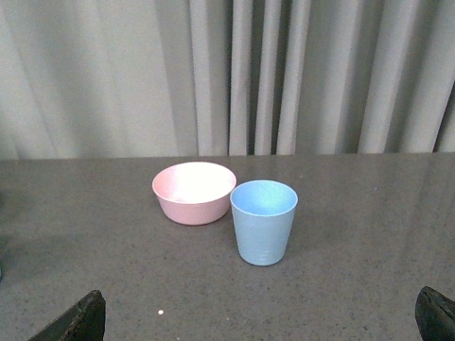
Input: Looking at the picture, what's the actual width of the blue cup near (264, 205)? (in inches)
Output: 2.6 inches or so.
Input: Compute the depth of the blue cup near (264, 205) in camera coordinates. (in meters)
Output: Approximately 0.472 meters.
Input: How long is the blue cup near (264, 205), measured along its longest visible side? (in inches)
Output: Probably 4.0 inches.
